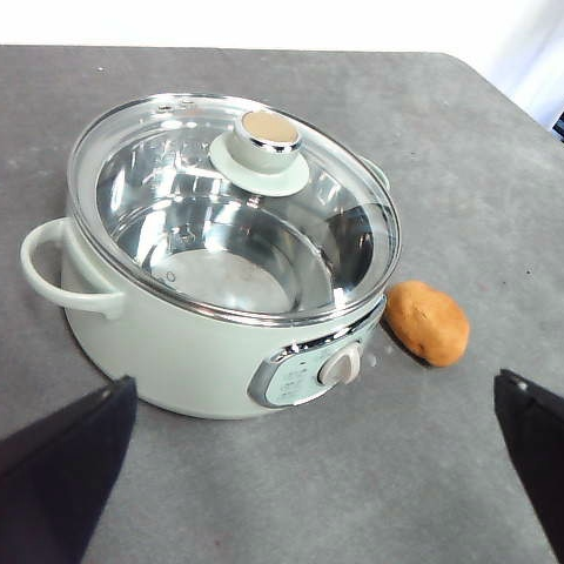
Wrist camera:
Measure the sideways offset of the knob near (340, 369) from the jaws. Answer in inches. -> right 0.7 inches
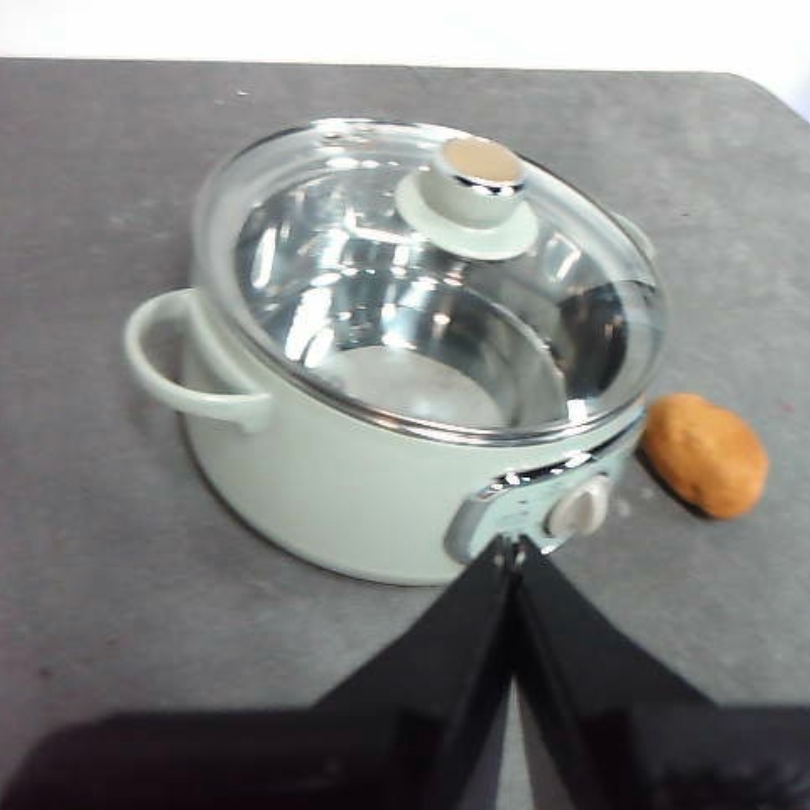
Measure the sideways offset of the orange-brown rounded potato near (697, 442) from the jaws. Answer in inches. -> right 4.8 inches
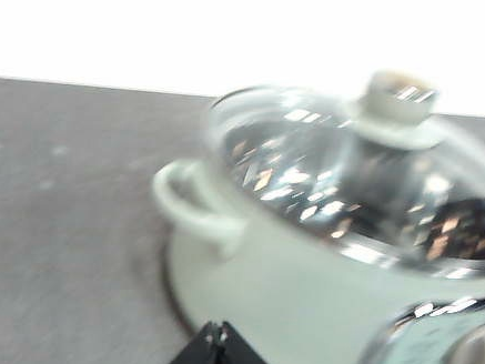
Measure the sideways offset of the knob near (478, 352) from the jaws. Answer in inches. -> right 5.8 inches
